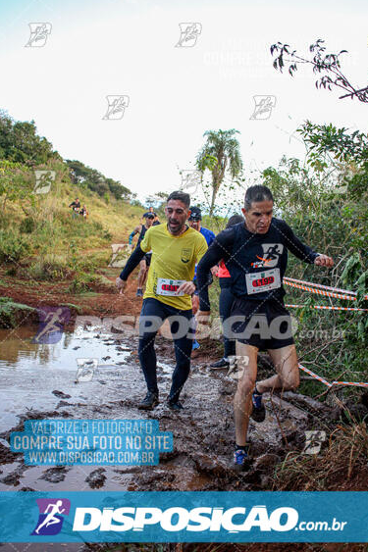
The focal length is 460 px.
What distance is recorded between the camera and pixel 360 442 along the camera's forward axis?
297 cm

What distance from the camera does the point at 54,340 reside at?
24.6 ft

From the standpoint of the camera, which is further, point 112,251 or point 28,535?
point 112,251

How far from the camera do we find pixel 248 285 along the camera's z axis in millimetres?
3494

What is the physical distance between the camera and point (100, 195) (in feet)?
145

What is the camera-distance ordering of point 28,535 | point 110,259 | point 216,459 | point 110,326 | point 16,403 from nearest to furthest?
point 28,535 → point 216,459 → point 16,403 → point 110,326 → point 110,259

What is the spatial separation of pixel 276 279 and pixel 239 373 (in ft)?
2.51

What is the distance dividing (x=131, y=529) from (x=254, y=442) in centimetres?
166

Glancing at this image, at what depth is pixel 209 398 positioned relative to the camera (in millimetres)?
5111

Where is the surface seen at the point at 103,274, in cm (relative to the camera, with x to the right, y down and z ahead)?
(-268, -7, 1532)

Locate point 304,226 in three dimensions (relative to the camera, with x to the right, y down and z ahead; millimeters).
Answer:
(1615, -657, 6140)

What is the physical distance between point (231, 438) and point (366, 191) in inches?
93.2

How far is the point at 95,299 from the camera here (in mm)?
11382

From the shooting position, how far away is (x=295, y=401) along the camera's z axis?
15.9ft

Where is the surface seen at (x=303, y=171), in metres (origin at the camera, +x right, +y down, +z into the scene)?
(1.73, -1.51, 6.62)

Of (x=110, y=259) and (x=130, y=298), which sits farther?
(x=110, y=259)

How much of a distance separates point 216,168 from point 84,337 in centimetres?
431

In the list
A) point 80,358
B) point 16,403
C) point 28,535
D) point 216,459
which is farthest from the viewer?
point 80,358

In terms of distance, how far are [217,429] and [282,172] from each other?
4473mm

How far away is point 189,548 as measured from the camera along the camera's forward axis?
7.32 ft

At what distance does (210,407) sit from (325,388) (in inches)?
49.0

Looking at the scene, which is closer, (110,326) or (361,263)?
(361,263)

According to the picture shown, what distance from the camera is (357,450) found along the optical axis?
289cm
